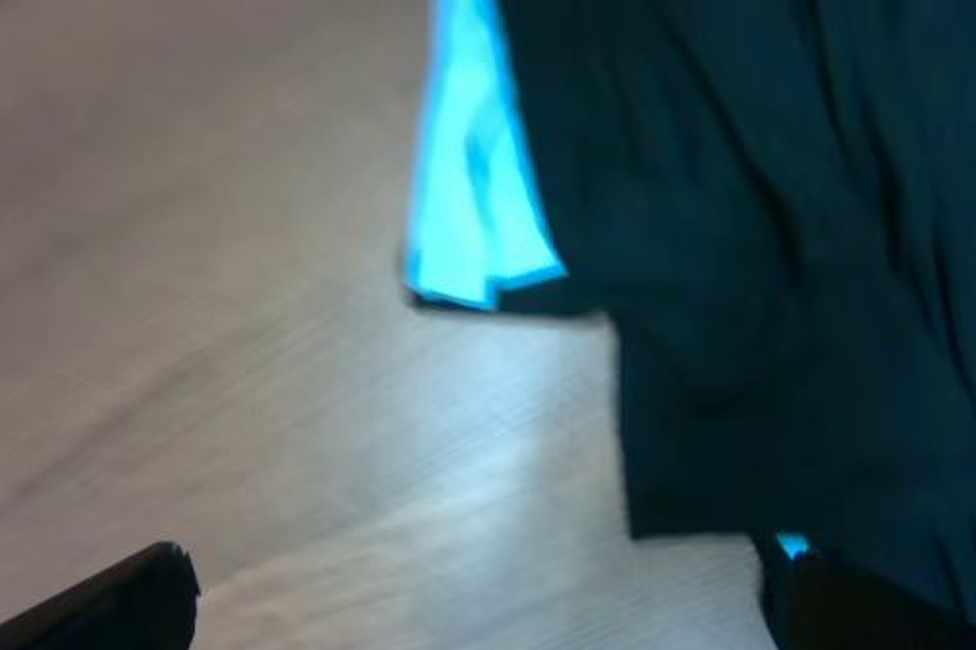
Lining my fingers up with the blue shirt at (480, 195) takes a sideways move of 0.6 cm left.
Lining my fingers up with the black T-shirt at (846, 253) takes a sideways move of 15.3 cm right.
